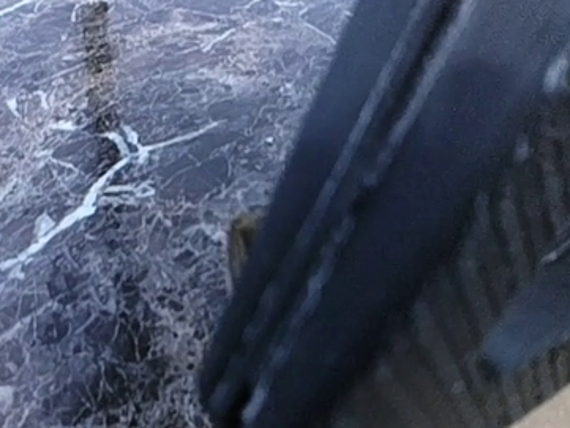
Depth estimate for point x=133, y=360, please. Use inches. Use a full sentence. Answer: The range from the camera to point x=133, y=360 is 5.9 inches.
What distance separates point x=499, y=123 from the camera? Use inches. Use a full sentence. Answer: Along the camera's viewing axis, point x=499, y=123 is 1.1 inches out.
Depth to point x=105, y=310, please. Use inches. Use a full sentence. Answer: Along the camera's viewing axis, point x=105, y=310 is 6.5 inches out.
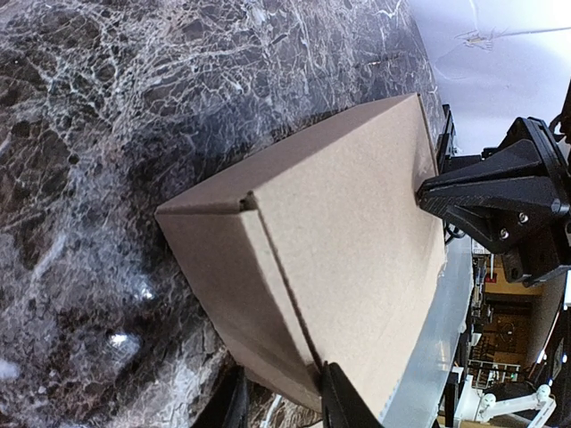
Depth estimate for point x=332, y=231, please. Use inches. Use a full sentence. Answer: The range from the camera to point x=332, y=231 is 3.8 inches.
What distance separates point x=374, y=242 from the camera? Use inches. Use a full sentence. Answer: Along the camera's viewing axis, point x=374, y=242 is 4.7 inches out.
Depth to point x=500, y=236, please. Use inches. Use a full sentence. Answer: Along the camera's viewing axis, point x=500, y=236 is 6.2 inches out.
